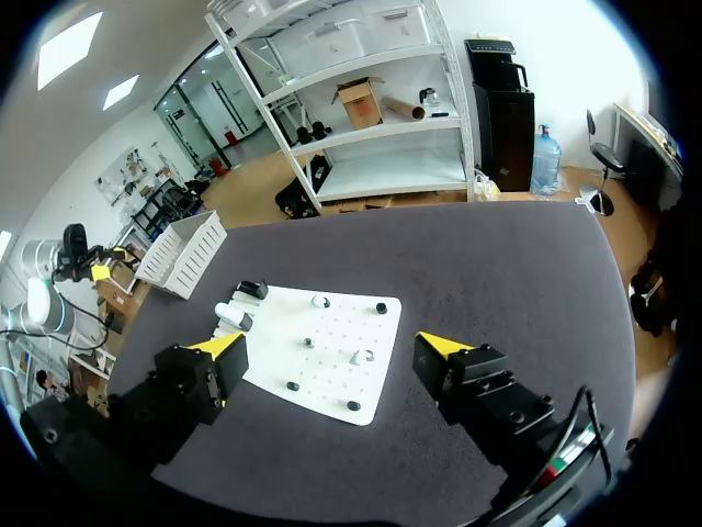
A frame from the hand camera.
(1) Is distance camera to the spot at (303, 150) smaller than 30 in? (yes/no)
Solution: no
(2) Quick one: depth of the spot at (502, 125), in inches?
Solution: Roughly 37.4 in.
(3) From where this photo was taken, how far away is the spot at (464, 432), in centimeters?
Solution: Roughly 15.5 cm.
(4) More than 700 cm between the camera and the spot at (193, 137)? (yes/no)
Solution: no
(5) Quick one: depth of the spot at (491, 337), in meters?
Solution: About 0.208 m from the camera.
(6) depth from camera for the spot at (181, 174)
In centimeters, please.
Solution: 378.3 cm from the camera.
